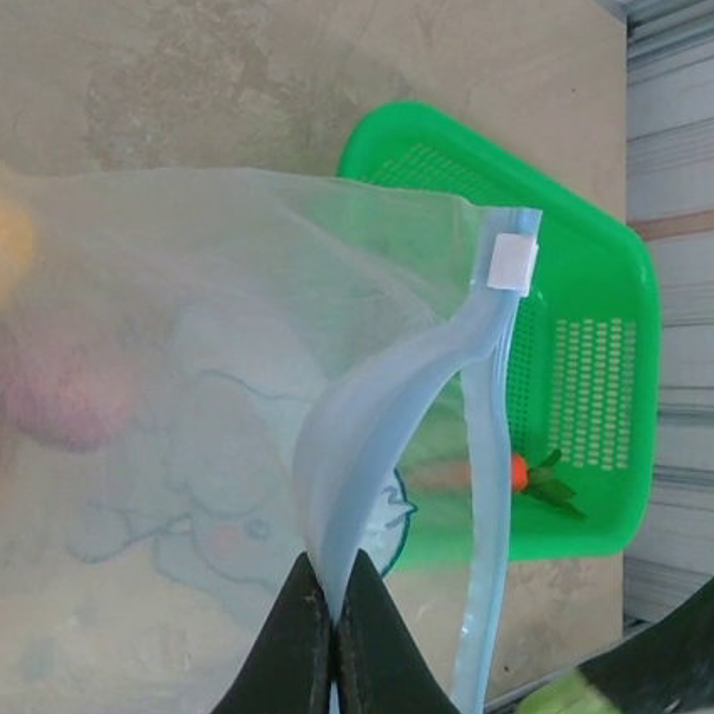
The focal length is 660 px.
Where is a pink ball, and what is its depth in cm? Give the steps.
Location: (64, 383)
Opposite edges: (15, 331), (118, 434)
Span in pixels = √((118 - 15)² + (434 - 331)²) = 146 px
Physical span ≈ 7.3 cm
Distance from the camera = focal length · physical span / span in pixels = 660 · 7.3 / 146 = 33.0 cm
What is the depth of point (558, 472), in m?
0.583
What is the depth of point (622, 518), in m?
0.535
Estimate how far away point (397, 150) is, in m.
0.397
